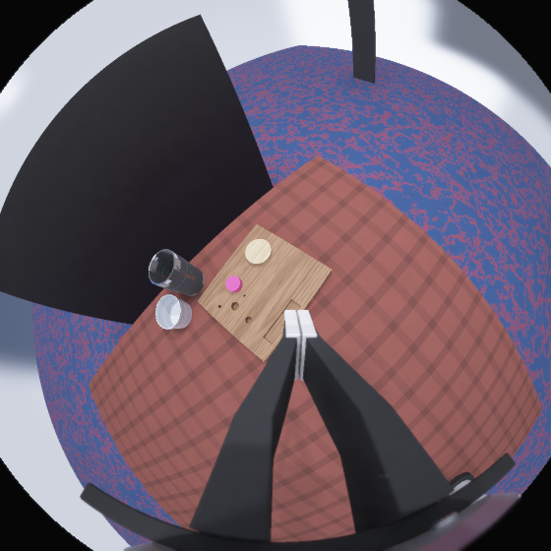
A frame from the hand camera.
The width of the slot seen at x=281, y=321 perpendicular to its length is 2.1 centimetres.
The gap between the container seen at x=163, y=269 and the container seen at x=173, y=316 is 0.8 centimetres.
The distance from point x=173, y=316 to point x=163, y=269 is 11.1 centimetres.
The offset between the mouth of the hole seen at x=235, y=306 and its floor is 1.1 centimetres.
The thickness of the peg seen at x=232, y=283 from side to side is 3.0 centimetres.
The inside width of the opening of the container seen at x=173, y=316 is 6.9 centimetres.
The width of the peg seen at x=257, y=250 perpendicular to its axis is 5.1 centimetres.
